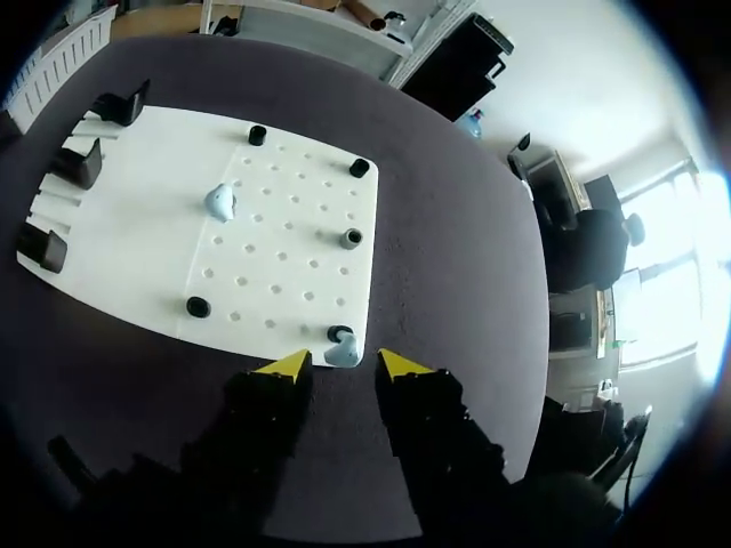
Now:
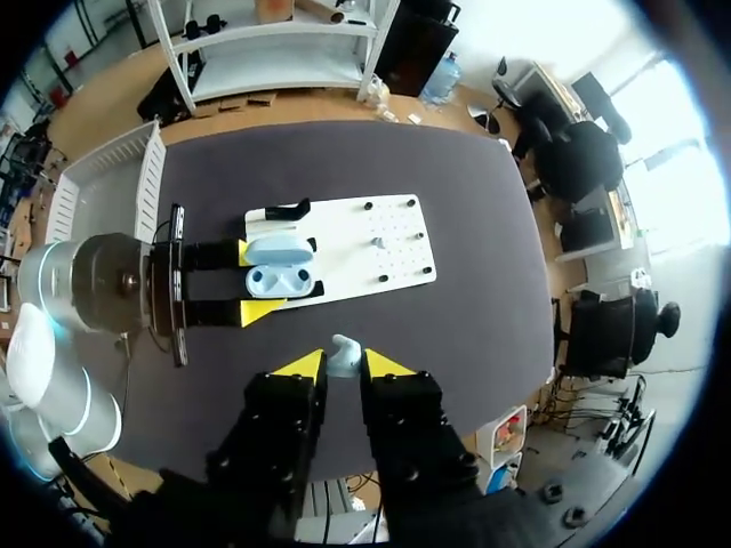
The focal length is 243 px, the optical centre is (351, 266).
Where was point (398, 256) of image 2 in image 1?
[270, 266]
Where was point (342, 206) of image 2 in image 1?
[206, 124]
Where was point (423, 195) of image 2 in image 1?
[390, 176]
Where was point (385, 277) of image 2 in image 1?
[205, 308]
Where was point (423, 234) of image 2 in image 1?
[361, 239]
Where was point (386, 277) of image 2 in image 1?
[208, 309]
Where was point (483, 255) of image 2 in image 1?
[478, 333]
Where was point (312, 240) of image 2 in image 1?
[94, 145]
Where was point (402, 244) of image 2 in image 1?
[295, 243]
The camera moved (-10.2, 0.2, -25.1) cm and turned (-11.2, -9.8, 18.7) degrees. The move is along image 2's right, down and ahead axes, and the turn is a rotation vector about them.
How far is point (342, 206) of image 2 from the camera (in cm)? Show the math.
Same point in image 1: (206, 124)
Lens distortion: too large to triangulate
Depth by eye ≈ 38.4 cm
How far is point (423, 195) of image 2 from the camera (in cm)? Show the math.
Same point in image 1: (390, 176)
Lens distortion: small
Without the rotation = (390, 176) rotated by (11.2, 9.8, -18.7) degrees = (396, 97)
Parallax in y = 97 - 195 = -98 px
Pixels from centre = 97 - 266 = -169 px
Depth = (focal length × move down - pixels from centre × move ahead) / parallax = (243 × 0.2 - (-169) × (-25.1)) / (-98) = (48.6 - 4241.9) / (-98) = -4193.3 / (-98) = 42.8 cm
